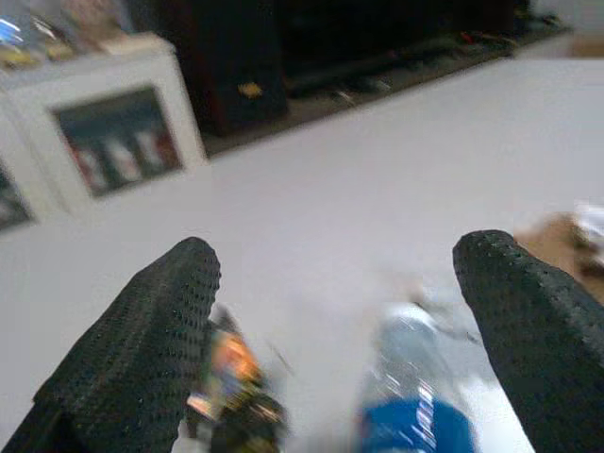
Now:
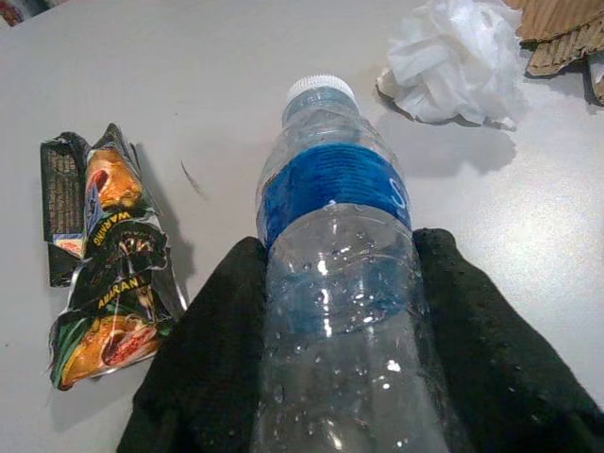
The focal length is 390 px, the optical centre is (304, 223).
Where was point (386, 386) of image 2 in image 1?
out of view
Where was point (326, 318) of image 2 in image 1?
out of view
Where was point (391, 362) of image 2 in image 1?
out of view
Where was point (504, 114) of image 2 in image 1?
hidden
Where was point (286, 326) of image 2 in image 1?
out of view
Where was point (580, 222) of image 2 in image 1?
hidden
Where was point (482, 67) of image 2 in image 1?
hidden
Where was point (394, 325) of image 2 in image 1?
out of view
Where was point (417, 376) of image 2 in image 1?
out of view
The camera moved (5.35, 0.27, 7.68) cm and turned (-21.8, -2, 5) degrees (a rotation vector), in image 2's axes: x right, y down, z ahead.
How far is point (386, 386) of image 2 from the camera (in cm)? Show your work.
Match in image 1: out of view, so can't triangulate
Depth ~ 6.5 cm
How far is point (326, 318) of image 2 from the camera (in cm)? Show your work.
Match in image 1: out of view, so can't triangulate
Depth ~ 7.2 cm
